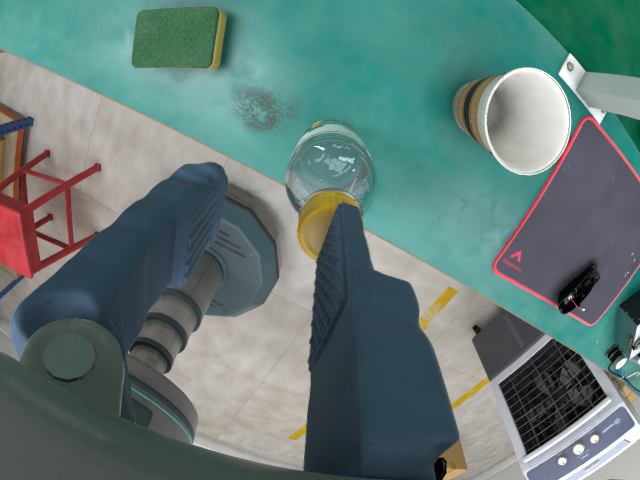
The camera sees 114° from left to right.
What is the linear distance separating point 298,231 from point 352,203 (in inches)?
1.11

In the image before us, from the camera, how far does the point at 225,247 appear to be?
1029mm

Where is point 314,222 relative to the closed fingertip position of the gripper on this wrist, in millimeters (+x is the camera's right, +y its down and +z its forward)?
(-5, -4, -2)

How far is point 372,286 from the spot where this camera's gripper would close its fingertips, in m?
0.066

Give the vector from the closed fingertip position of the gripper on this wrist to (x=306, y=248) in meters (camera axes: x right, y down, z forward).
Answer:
(-0.009, 0.008, 0.003)

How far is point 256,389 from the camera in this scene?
1682 mm

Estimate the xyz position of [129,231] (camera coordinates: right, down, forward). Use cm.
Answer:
(-4.9, -0.2, 7.3)

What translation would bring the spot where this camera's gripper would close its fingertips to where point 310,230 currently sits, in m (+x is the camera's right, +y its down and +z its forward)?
(-0.007, -0.001, -0.001)

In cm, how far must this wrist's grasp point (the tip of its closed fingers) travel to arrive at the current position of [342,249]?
4.5

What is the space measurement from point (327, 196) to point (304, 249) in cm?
2.7

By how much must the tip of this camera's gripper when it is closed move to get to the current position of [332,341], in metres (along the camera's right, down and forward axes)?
(0.001, 0.030, -0.064)

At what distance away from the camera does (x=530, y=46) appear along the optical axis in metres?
0.267

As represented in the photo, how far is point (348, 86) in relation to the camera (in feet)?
1.006

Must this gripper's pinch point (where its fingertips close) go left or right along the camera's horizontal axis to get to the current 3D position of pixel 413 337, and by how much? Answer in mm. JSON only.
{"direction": "right", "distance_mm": 19}

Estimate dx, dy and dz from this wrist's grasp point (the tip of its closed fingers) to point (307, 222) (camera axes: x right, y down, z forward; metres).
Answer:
(-0.008, -0.004, -0.003)

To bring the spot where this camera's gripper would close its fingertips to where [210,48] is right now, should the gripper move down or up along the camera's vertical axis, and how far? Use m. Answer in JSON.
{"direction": "up", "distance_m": 0.181}

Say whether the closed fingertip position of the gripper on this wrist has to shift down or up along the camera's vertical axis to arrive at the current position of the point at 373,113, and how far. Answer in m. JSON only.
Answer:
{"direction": "up", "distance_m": 0.129}

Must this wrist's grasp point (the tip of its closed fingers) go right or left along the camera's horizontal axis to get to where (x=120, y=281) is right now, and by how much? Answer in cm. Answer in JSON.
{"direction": "left", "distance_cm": 4.6}

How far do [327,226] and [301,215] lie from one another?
0.045 ft

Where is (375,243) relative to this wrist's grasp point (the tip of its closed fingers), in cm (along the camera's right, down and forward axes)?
(21.1, 1.7, 108.7)
